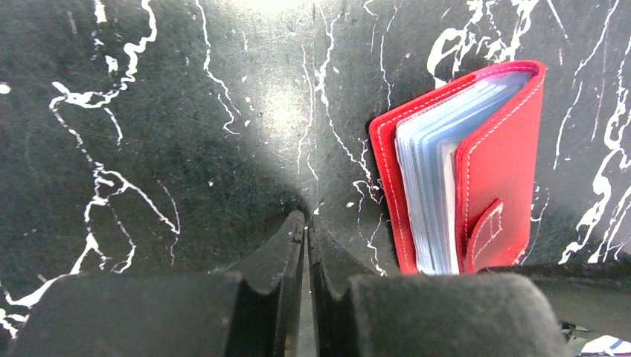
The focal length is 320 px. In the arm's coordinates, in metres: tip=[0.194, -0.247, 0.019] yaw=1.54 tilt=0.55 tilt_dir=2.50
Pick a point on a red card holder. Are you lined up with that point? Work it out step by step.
Red card holder: pixel (495, 154)
Going straight down, the gripper lands at: (301, 214)
Offset right in the image ≈ 0.066 m
Offset up in the image ≈ 0.037 m
Image right, in the arm's axes = (cos(yaw), sin(yaw)) = (cos(1.54), sin(1.54)) = (0.031, 1.000)
Image up, in the arm's axes = (-sin(yaw), cos(yaw)) = (-1.000, 0.031)
Move = offset right · image right + offset up · image up = 0.066 · (0.031, 1.000) + 0.037 · (-1.000, 0.031) = (-0.035, 0.067) m
Target = tip + move = (0.194, -0.247) + (-0.035, 0.067) = (0.159, -0.180) m
Length of the move = √((-0.035)² + 0.067²) = 0.076 m
Lined up (within 0.02 m)? 0.076 ≥ 0.02, so no
